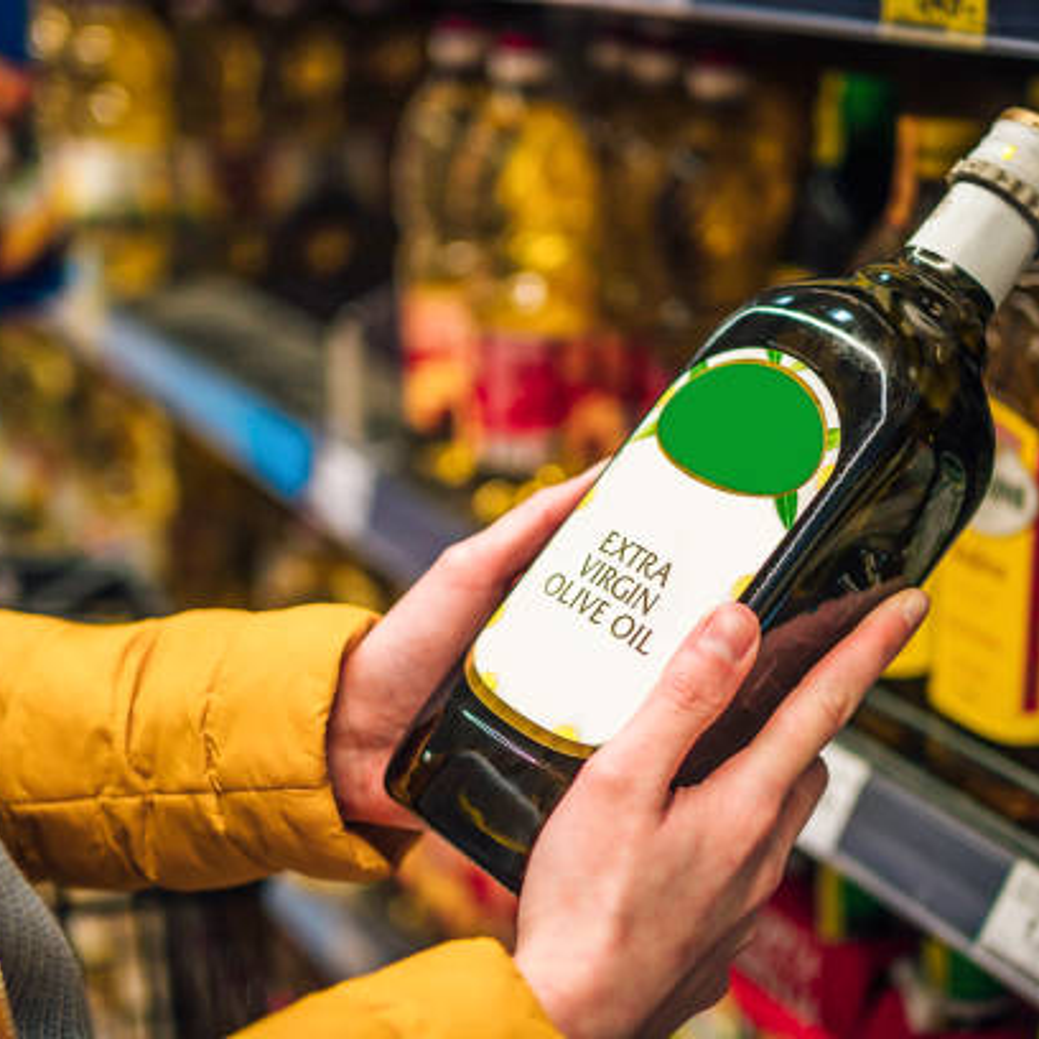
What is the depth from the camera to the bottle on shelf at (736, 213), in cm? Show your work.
Edge pixels: (736, 66), (672, 367)
Actual size across the view ≈ 30.1 cm
Apparent size = √((736 - 672)² + (367 - 66)²) = 308 px
Focal length ≈ 1660 px
Depth = focal length × actual size / apparent size = 1660 × 30.1 / 308 = 162.2 cm
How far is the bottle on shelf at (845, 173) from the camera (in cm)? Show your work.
Edge pixels: (868, 72), (826, 275)
Actual size across the view ≈ 16.9 cm
Apparent size = √((868 - 826)² + (275 - 72)²) = 207 px
Depth = focal length × actual size / apparent size = 1660 × 16.9 / 207 = 135.5 cm
